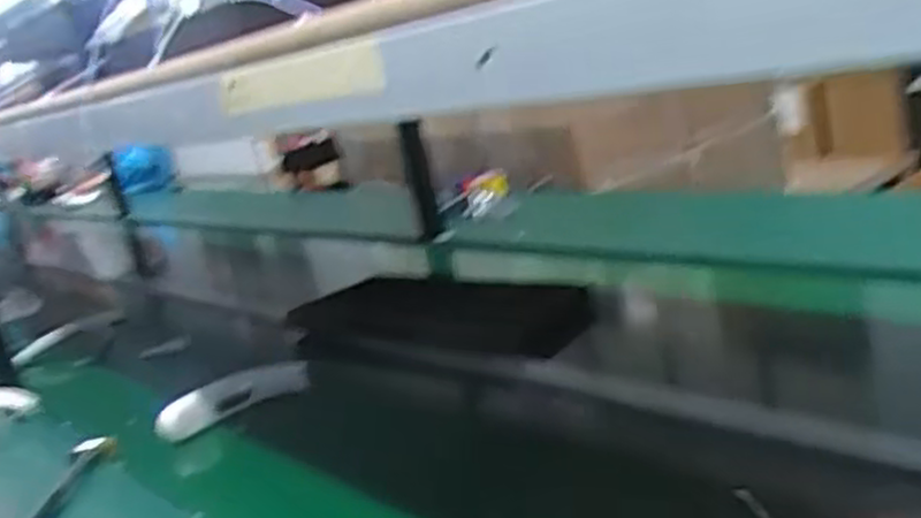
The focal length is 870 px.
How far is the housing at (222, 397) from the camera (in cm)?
121.0
